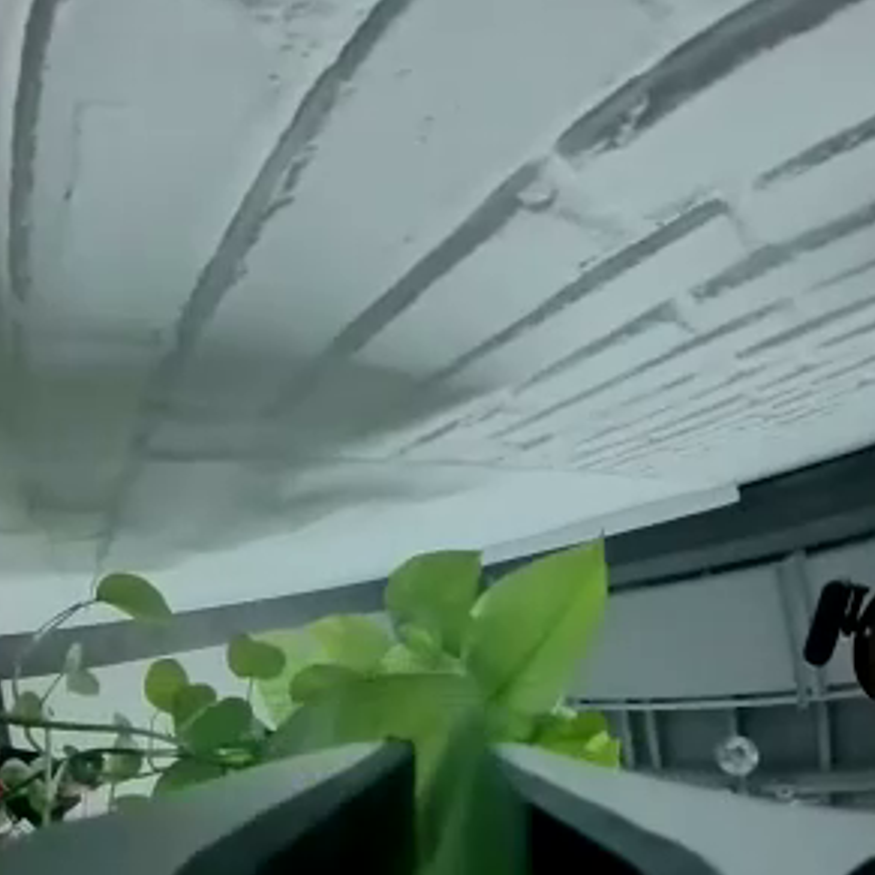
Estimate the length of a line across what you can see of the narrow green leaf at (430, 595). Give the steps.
Real span ≈ 9.7 cm
Edge pixels: (422, 630), (441, 551)
Span in the image = sqrt((441 - 422)^2 + (630 - 551)^2) = 81 px
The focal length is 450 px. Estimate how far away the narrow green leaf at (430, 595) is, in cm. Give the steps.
Depth = focal length * real span / span in the image = 450 * 9.7 / 81 = 53.9 cm
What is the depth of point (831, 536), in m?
1.52
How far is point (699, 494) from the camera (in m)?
1.50
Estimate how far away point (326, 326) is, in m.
0.18
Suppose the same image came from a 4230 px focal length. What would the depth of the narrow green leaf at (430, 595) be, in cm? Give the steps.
Depth = focal length * real span / span in the image = 4230 * 9.7 / 81 = 506.6 cm
